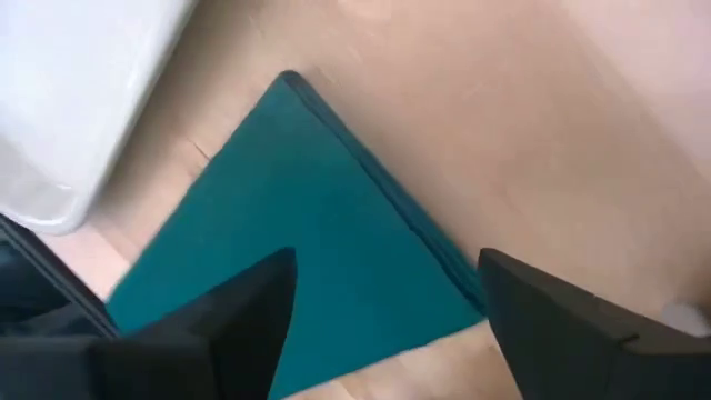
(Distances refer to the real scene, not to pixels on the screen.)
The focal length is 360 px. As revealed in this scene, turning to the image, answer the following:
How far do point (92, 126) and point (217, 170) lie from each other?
0.299ft

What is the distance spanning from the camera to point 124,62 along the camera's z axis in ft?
0.556

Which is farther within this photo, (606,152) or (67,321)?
(67,321)

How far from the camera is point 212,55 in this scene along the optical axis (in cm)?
15.0

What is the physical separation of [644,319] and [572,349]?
0.013 m

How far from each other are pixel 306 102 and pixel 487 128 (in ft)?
0.216

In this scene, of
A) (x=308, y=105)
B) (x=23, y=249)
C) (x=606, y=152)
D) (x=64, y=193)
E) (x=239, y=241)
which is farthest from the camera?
(x=23, y=249)

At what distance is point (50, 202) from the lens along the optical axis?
223mm

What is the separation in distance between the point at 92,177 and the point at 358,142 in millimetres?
134

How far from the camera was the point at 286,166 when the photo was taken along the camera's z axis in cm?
15.2

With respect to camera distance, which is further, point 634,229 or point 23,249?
point 23,249

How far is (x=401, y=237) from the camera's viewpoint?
0.145 metres

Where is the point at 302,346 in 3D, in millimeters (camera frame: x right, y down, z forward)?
(-28, 81, 197)

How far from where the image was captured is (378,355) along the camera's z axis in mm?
180

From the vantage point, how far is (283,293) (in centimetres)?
9.0

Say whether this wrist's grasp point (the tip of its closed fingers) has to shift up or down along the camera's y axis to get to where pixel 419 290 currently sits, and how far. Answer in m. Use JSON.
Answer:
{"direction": "down", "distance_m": 0.021}

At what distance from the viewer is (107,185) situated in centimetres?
21.9

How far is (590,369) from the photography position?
0.197 feet

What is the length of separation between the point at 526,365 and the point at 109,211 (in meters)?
0.246

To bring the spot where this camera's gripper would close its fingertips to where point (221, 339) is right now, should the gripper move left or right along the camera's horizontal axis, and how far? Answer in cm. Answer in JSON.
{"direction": "left", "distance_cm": 3.2}

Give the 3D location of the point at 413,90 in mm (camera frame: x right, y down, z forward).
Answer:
(21, -38, 127)

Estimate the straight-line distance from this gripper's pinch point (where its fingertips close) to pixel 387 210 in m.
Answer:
0.036

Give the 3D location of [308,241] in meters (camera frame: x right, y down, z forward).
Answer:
(-0.021, 0.020, 0.165)

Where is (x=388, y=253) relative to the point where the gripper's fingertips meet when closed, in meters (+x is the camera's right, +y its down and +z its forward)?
(0.003, 0.005, 0.042)

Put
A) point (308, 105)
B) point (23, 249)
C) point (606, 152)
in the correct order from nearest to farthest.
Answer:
1. point (606, 152)
2. point (308, 105)
3. point (23, 249)

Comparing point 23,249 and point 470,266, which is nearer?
point 470,266
